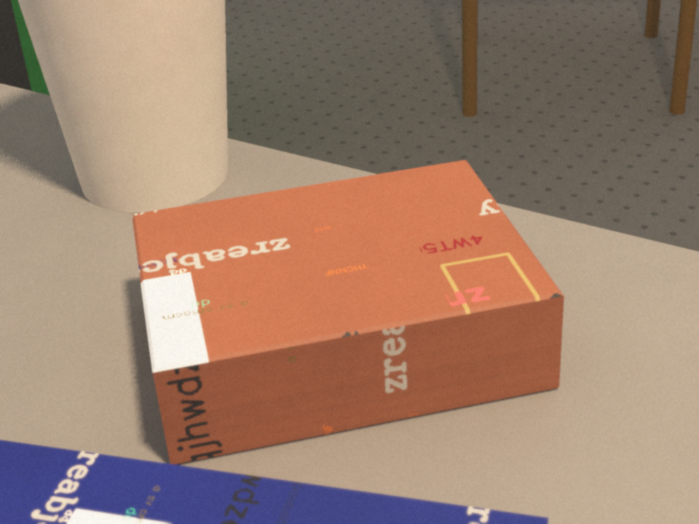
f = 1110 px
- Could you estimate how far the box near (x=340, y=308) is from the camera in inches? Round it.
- 10 in.
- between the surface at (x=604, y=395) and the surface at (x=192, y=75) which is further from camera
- The surface at (x=192, y=75).
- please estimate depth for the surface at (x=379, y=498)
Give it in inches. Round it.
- 8 in.
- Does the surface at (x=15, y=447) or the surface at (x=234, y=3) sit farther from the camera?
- The surface at (x=234, y=3).
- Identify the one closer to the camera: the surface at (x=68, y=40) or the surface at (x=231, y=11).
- The surface at (x=68, y=40).
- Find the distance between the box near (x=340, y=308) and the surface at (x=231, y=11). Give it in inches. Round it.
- 98 in.
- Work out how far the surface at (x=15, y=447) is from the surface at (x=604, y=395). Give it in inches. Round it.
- 5 in.
